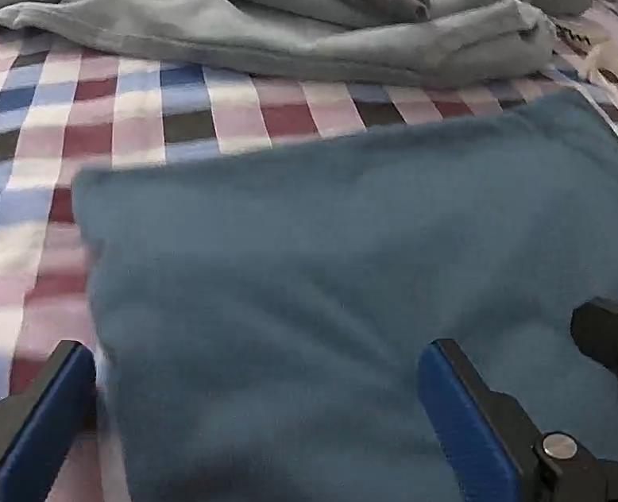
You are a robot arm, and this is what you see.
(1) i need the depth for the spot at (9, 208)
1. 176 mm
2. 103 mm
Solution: 1
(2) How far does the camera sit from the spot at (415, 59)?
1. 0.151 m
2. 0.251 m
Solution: 2
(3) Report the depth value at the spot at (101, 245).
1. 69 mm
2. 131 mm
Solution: 2
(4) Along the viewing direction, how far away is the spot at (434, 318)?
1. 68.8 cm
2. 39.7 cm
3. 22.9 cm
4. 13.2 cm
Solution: 4
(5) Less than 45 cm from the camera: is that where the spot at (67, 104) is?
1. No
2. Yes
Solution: 2
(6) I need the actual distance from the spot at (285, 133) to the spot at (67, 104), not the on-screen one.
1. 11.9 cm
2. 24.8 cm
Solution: 1
